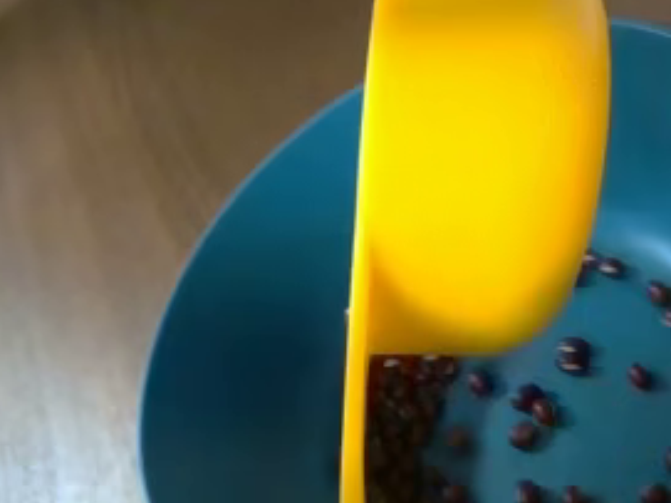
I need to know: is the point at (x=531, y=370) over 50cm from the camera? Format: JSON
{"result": false}
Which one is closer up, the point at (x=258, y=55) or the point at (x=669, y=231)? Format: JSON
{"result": "point at (x=669, y=231)"}
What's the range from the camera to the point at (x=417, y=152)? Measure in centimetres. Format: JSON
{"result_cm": 10.4}
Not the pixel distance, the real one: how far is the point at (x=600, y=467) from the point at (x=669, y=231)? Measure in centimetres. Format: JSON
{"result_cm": 6.6}
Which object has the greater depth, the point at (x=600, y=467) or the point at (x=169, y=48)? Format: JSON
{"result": "point at (x=169, y=48)"}
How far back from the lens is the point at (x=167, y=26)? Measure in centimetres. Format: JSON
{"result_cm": 62.5}
